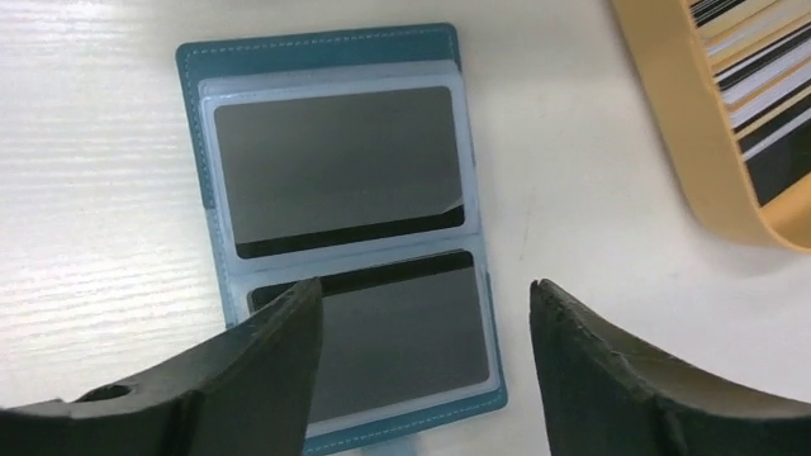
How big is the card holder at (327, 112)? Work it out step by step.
Real span ≈ 15.6 cm
Edges: (314, 34), (381, 439)
Span in pixels = √((381 − 314)² + (439 − 34)²) = 411 px
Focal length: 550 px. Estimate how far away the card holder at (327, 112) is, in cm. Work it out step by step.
Depth = focal length × real span / span in pixels = 550 × 15.6 / 411 = 20.9 cm
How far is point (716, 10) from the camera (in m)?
0.21
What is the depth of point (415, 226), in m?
0.21
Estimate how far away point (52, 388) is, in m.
0.19
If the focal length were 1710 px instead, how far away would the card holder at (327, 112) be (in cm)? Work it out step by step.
Depth = focal length × real span / span in pixels = 1710 × 15.6 / 411 = 64.9 cm
